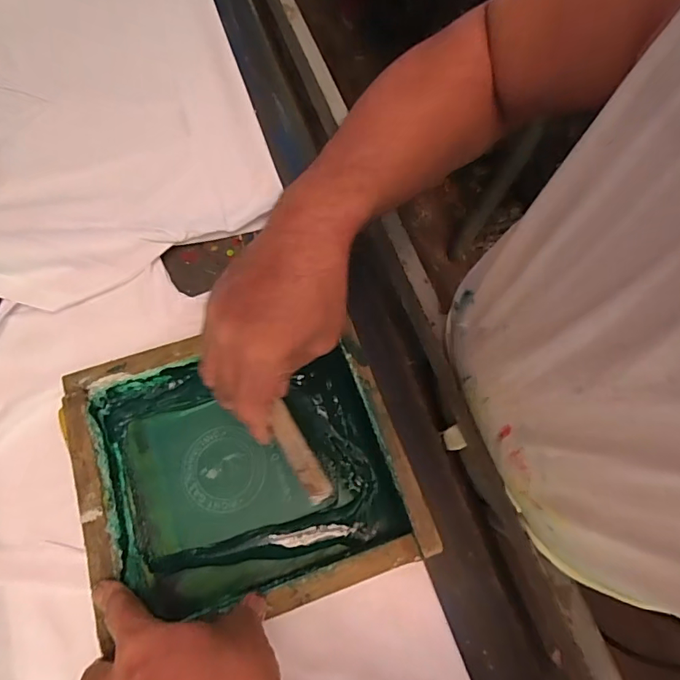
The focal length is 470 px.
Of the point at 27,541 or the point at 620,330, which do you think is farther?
the point at 27,541

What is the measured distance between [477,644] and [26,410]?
43.8 cm

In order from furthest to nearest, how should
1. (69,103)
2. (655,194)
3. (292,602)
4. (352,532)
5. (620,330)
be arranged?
1. (69,103)
2. (352,532)
3. (292,602)
4. (620,330)
5. (655,194)

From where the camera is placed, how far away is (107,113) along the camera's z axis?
54.4 cm

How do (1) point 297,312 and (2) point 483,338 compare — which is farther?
(2) point 483,338

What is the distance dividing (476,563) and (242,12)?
28.87 inches

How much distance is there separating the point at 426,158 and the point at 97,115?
1.431ft

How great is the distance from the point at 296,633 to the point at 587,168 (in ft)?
1.281

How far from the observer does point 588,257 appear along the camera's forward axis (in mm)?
276

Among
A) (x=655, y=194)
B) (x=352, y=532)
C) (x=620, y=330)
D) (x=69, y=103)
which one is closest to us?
(x=655, y=194)

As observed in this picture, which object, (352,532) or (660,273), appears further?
(352,532)

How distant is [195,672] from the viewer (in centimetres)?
24.6

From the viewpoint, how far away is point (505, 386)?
14.09 inches

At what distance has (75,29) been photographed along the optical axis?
0.596 m

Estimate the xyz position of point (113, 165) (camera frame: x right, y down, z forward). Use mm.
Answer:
(-260, -200, 512)

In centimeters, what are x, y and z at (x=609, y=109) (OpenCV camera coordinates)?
(14.4, -12.4, 25.2)

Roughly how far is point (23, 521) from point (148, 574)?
0.118 meters

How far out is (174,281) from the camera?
475 mm

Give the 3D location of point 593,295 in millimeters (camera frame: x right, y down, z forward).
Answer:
(145, -26, 275)

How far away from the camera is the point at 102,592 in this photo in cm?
34.0

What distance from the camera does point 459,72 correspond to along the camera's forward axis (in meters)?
0.325

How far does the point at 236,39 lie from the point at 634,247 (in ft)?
1.945

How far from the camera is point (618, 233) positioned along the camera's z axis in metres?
0.256
